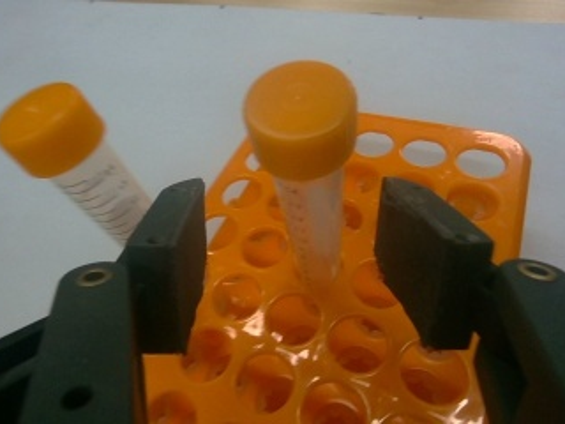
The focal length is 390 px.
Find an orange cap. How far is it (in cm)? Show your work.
Location: (50, 124)
Endpoints: (15, 158), (85, 102)
Size in pixels = sqrt((85 - 15)^2 + (158 - 102)^2) = 90 px
Real size: about 1.9 cm
Distance from the camera = focal length * real size / size in pixels = 390 * 1.9 / 90 = 8.2 cm
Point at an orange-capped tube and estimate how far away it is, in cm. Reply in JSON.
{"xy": [299, 101], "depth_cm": 7.1}
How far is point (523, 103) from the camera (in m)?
0.241
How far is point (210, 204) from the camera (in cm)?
17.2
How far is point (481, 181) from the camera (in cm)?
15.2
